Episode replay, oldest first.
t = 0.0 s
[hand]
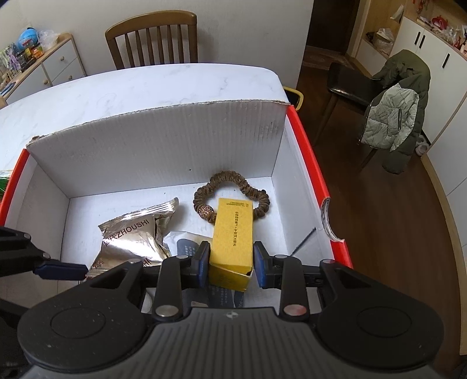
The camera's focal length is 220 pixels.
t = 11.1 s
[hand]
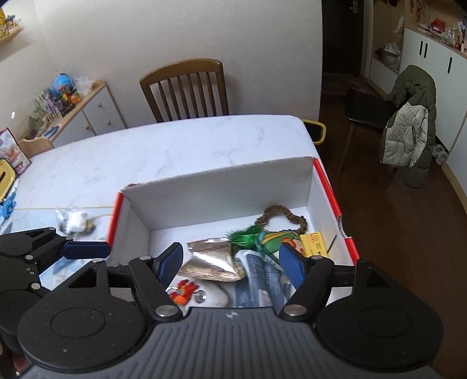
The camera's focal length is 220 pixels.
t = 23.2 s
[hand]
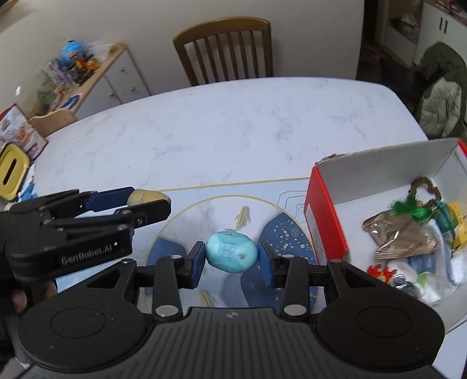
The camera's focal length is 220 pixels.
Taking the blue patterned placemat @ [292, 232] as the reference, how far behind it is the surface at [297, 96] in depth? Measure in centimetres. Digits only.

13.7

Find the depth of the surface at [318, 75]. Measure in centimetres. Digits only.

108.0

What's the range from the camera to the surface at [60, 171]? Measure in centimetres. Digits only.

45.8

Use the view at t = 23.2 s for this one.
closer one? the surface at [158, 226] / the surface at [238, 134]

surface at [158, 226]

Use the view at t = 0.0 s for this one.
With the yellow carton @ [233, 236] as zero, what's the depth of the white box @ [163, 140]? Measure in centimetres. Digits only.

5.2

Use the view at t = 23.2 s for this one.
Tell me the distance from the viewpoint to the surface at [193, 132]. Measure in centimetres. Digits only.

40.7

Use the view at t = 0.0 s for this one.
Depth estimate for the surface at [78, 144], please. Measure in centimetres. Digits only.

17.2

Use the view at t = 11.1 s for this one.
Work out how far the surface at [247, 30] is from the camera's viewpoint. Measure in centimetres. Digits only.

86.9

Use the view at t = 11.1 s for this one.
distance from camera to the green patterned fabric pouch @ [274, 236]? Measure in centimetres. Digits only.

25.3

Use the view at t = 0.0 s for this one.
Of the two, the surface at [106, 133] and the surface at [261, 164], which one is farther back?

surface at [261, 164]

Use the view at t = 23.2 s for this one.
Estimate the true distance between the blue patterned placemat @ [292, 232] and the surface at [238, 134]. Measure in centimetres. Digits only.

20.3

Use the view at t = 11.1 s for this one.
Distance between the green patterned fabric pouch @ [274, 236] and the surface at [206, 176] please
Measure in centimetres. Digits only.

11.6

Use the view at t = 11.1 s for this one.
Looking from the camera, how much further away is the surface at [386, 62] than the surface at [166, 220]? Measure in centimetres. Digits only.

128.7

